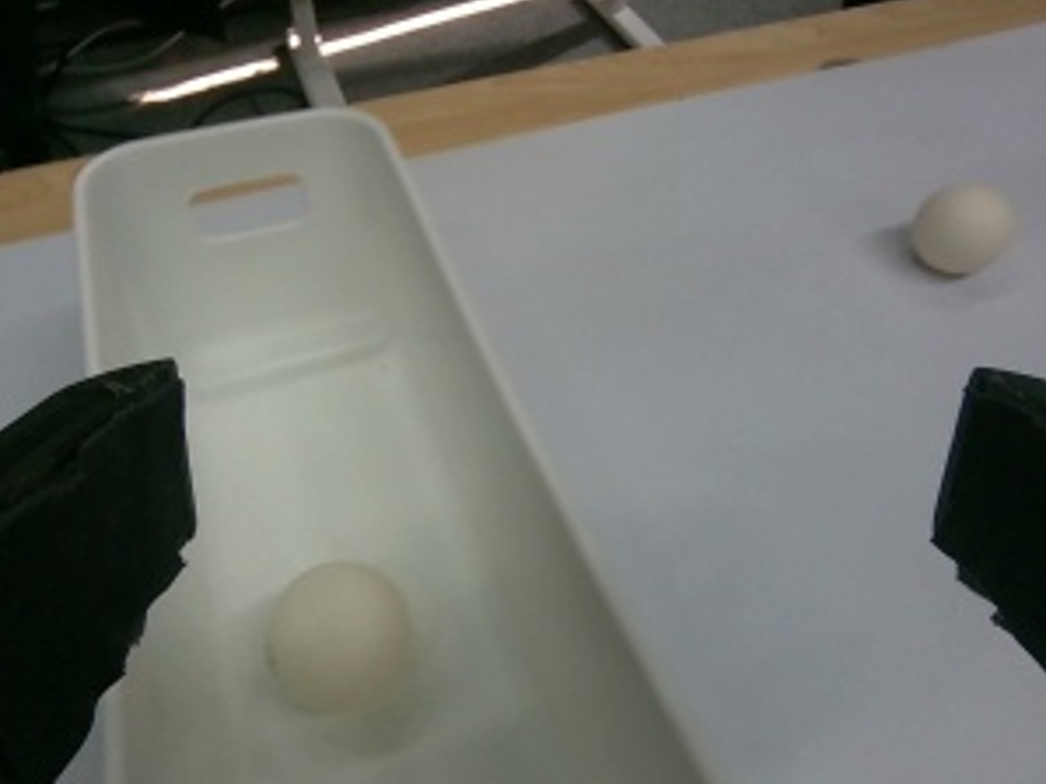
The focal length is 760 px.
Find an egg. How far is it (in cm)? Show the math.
Location: (341, 638)
Opposite edges: (339, 565), (339, 712)
Size in the image = 712 - 565 = 147 px
Physical size ≈ 3.8 cm
Distance = focal length × physical size / size in the image = 760 × 3.8 / 147 = 19.6 cm
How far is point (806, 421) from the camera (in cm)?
29.5
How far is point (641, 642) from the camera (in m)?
0.142
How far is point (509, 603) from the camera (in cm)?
23.8
